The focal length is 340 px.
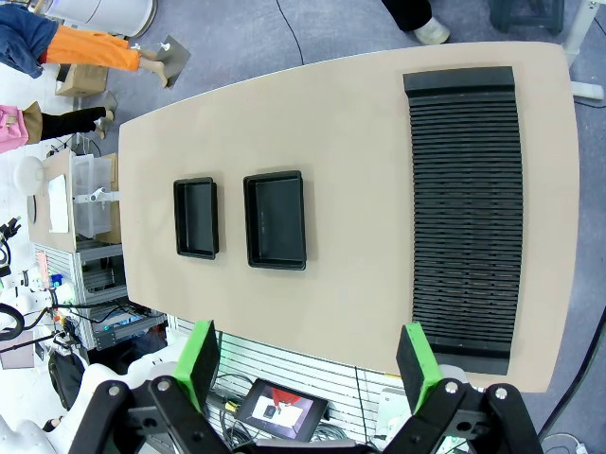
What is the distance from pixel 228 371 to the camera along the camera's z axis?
1035mm

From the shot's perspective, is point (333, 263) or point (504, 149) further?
point (333, 263)

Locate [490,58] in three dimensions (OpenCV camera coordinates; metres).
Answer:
(0.309, -0.295, 0.444)

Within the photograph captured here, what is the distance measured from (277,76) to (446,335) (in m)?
0.597

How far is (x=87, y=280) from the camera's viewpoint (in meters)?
2.217

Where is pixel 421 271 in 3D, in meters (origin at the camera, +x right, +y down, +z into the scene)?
(0.196, 0.059, 0.534)

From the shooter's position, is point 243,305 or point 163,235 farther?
point 163,235

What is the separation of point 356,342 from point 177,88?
208.9 centimetres

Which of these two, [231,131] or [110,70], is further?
[110,70]

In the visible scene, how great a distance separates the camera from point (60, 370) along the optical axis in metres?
1.581

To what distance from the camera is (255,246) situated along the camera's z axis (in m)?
0.712

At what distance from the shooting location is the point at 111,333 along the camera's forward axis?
1900mm

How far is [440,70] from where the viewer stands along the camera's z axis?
0.489 meters

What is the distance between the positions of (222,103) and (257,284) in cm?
42.6

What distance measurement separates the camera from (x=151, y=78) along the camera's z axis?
7.195 ft

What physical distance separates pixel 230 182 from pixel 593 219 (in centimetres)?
136.3

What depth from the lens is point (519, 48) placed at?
414 mm

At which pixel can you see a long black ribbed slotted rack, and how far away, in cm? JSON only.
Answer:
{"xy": [466, 209], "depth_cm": 48.6}
